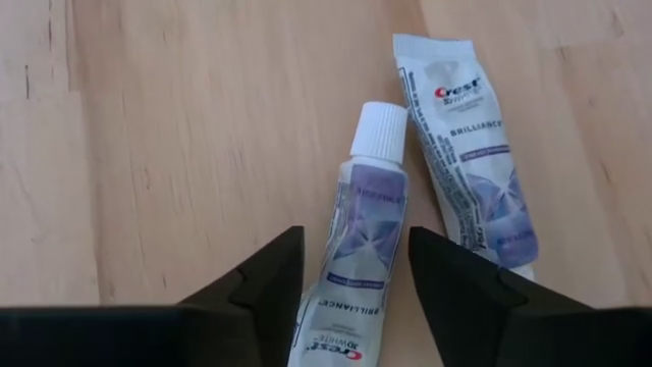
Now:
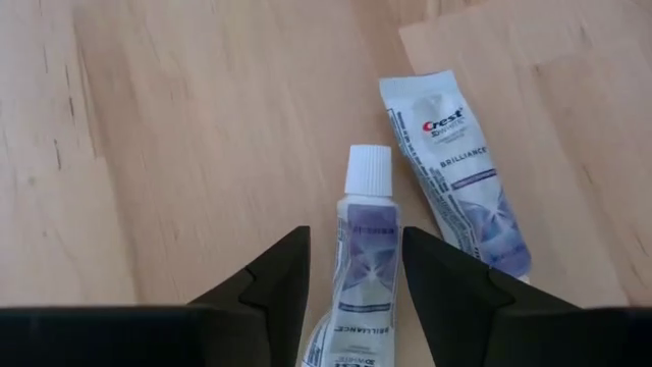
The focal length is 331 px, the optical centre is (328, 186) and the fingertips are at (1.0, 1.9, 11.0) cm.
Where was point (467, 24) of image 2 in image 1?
out of view
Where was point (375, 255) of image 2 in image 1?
[375, 224]
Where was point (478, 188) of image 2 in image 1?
[489, 162]
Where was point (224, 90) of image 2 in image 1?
[223, 35]
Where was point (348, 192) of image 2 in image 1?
[355, 153]
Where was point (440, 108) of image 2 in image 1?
[456, 76]
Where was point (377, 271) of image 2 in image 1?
[375, 243]
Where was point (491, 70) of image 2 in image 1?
[512, 47]
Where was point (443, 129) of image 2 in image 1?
[457, 98]
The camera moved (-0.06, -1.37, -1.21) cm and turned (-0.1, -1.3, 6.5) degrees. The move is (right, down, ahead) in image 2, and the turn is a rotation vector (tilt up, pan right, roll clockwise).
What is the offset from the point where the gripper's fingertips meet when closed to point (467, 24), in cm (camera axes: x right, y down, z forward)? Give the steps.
Match in image 1: out of view, so can't triangulate
Estimated depth ≈ 14.1 cm
Right of the camera = (x − centre x) × depth ÷ focal length = (467 − 328) × 14.1 ÷ 331 = 5.9 cm
Down from the camera = (y − centre y) × depth ÷ focal length = (24 − 186) × 14.1 ÷ 331 = -6.9 cm
From the fingertips = (right, down, depth) − fingertips = (5.9, -6.9, 14.1) − (1.0, 1.9, 11.0) = (4.9, -8.8, 3.1) cm
Is that point where the fingertips would close? no
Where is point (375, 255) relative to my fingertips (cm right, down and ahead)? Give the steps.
Match in image 1: (375, 224)
Lens distortion: small
With the camera's turn undone = (375, 224) rotated by (0.1, 1.3, -6.5) degrees = (387, 218)
Parallax in y = 218 − 255 = -37 px
Pixels from centre = 218 − 186 = 32 px
Depth = (focal length × move down − pixels from centre × move ahead) ÷ parallax = (331 × (-1.37) − 32 × (-1.21)) ÷ (-37) = (-453.47 − (-38.72)) ÷ (-37) = -414.75 ÷ (-37) = 11.2 cm
Right of the camera = (x − centre x) × depth ÷ focal length = (375 − 328) × 11.2 ÷ 331 = 1.6 cm
Down from the camera = (y − centre y) × depth ÷ focal length = (255 − 186) × 11.2 ÷ 331 = 2.3 cm
From the fingertips = (right, down, depth) − fingertips = (1.6, 2.3, 11.2) − (1.0, 1.9, 11.0) = (0.6, 0.4, 0.2) cm
Is that point where the fingertips would close? yes
